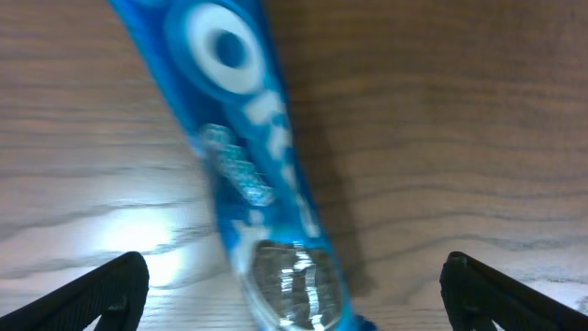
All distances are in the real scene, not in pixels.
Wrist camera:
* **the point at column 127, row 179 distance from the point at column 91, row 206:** 0.9 inches
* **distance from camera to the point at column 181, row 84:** 3.9 inches
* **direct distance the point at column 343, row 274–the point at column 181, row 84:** 4.8 inches
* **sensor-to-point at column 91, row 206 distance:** 5.7 inches
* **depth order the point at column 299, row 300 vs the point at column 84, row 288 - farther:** the point at column 299, row 300
